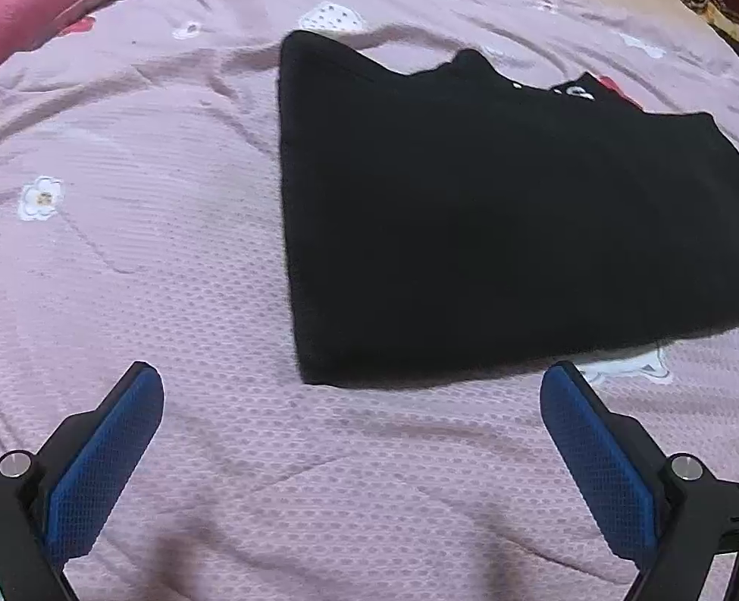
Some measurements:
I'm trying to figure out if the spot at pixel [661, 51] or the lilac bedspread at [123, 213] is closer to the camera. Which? I'd say the lilac bedspread at [123, 213].
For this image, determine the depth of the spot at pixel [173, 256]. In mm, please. The camera is 219mm from the spot at pixel [173, 256].
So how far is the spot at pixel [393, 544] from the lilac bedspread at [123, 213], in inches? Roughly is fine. Around 8in.
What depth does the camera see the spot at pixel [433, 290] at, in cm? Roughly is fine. 21cm or so.
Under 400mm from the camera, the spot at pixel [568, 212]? yes
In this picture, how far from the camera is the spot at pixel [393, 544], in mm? Maybe 154mm.
